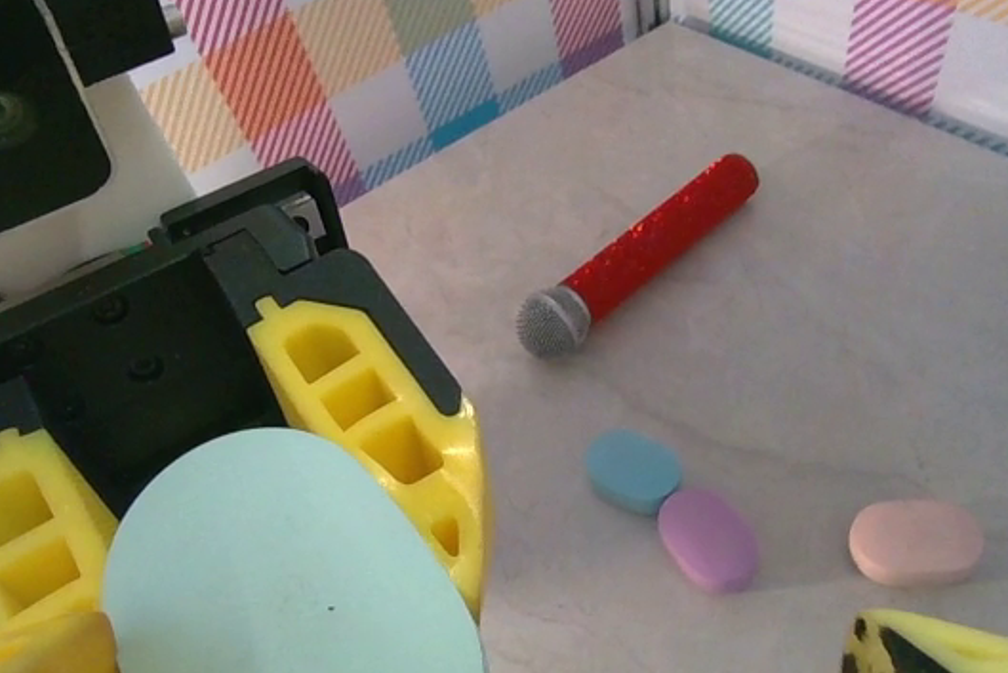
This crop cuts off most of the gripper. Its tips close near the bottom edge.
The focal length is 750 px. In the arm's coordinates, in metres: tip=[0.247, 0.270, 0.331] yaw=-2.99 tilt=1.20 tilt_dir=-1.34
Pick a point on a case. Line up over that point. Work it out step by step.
Case: pixel (290, 635)
Where the gripper would land: (483, 653)
Offset right in the image ≈ -0.023 m
Offset up in the image ≈ 0.001 m
Image right, in the arm's axes = (cos(yaw), sin(yaw)) = (cos(-2.99), sin(-2.99)) = (-0.989, -0.151)
Image up, in the arm's axes = (-sin(yaw), cos(yaw)) = (0.151, -0.989)
Move = offset right · image right + offset up · image up = -0.023 · (-0.989, -0.151) + 0.001 · (0.151, -0.989) = (0.023, 0.002) m
Target = tip + move = (0.247, 0.270) + (0.023, 0.002) = (0.270, 0.272) m
Length of the move = √(0.023² + 0.002²) = 0.023 m
Already lined up (within 0.02 m)? 0.023 ≥ 0.02, so no
